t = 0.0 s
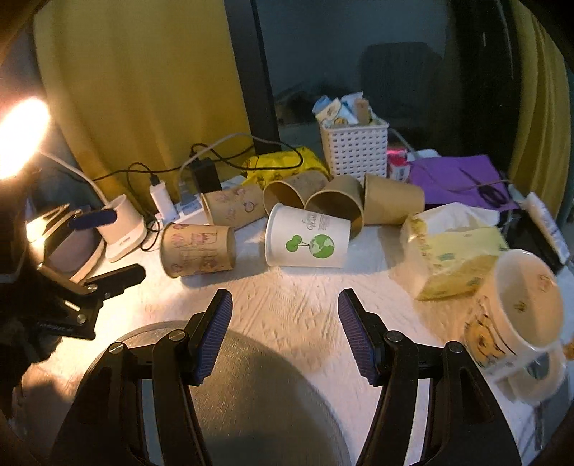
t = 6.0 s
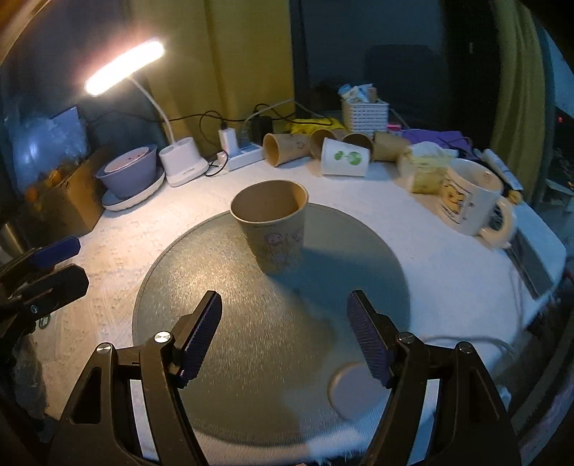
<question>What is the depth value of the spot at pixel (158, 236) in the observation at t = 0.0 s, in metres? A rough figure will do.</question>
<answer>about 0.35 m</answer>
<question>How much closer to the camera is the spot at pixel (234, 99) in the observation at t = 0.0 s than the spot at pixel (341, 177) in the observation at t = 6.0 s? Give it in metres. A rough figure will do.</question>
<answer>0.10 m</answer>
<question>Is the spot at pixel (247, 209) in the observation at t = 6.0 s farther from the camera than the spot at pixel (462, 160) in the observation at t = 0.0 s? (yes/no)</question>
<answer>no</answer>
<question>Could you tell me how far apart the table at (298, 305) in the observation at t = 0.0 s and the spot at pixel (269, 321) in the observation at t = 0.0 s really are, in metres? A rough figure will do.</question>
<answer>about 0.03 m</answer>
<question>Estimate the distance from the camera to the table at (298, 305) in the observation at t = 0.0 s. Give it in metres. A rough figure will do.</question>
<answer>about 0.22 m</answer>
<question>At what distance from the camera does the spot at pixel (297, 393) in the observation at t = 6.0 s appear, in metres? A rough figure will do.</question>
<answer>about 0.14 m</answer>
